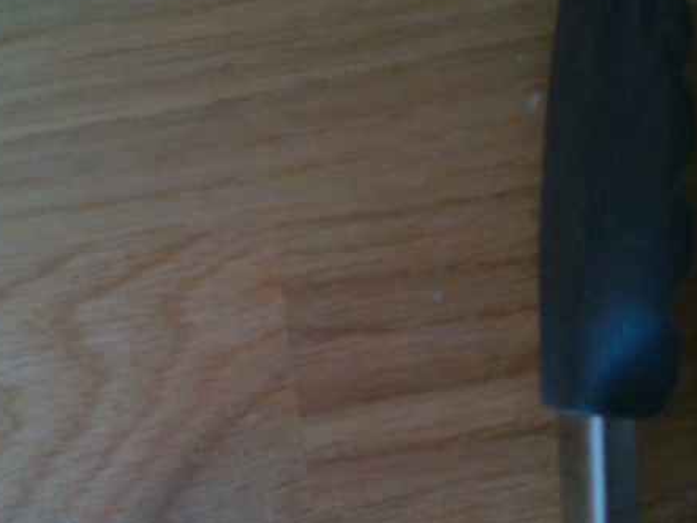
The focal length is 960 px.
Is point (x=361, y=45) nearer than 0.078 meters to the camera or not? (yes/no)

No

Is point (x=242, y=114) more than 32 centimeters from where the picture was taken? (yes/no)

No

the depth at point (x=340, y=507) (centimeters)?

Roughly 15.2 centimeters

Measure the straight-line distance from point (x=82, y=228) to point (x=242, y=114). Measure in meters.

Roughly 0.032 meters

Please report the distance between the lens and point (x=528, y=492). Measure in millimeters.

Roughly 153 millimeters

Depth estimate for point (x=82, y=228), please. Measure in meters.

Roughly 0.154 meters

